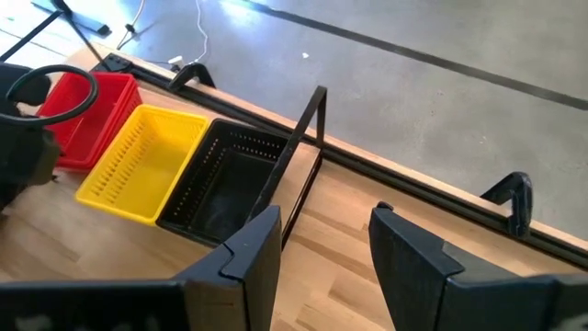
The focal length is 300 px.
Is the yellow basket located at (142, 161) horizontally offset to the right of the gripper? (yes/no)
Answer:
No
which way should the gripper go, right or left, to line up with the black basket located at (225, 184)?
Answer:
Left
